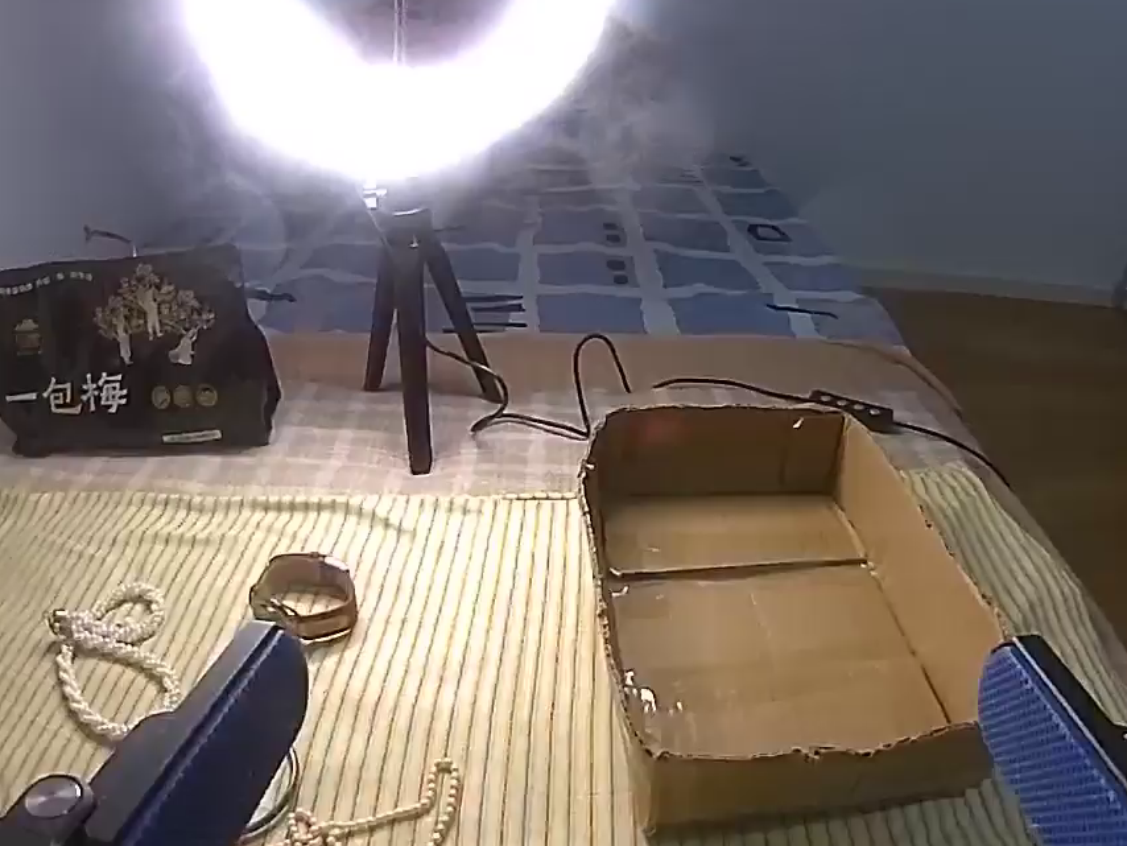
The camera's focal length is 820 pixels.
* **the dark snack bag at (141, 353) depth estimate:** 51.5 cm.
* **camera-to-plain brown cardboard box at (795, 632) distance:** 41.8 cm.
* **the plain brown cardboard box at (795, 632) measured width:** 19.1 cm.
